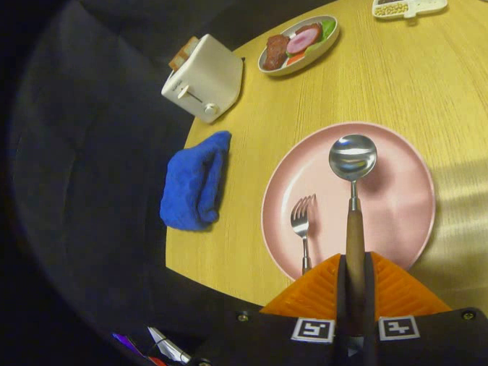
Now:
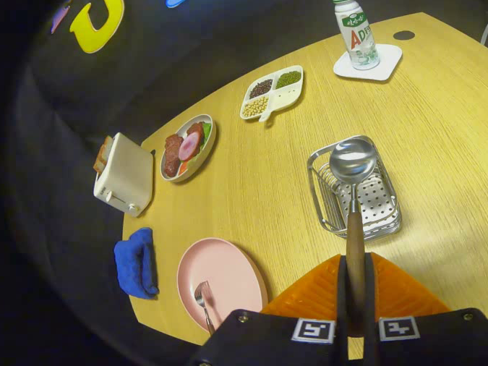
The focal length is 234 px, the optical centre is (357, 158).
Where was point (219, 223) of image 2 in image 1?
[350, 114]
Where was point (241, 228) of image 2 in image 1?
[387, 119]
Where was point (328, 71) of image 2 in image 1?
out of view
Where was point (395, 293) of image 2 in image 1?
on the gripper
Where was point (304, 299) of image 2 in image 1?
on the gripper
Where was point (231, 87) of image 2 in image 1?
out of view
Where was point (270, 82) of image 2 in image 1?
out of view
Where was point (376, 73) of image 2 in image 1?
out of view
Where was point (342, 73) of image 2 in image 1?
out of view
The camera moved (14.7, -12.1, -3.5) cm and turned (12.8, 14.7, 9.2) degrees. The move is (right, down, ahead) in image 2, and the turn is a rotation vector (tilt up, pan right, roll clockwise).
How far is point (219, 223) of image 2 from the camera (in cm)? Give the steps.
Same point in image 1: (350, 114)
Lens distortion: too large to triangulate
Depth: about 34.2 cm
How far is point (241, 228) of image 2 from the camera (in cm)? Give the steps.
Same point in image 1: (387, 119)
Lens distortion: too large to triangulate
Depth: about 32.6 cm
